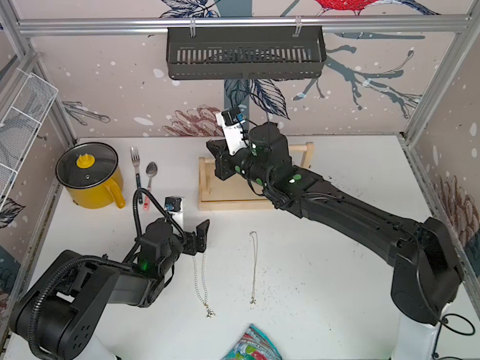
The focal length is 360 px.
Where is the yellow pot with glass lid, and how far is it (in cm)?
(92, 174), 97.6 cm
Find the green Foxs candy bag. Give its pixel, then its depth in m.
(255, 353), 0.762 m
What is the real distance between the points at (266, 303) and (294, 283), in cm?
8.9
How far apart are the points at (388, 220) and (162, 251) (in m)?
0.432
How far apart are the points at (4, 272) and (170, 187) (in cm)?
48.3
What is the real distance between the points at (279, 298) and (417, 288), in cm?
45.0
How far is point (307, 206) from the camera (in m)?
0.617
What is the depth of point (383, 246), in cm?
50.9
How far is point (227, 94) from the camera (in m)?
1.149
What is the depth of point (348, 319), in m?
0.848
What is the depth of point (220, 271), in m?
0.924
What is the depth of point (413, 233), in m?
0.505
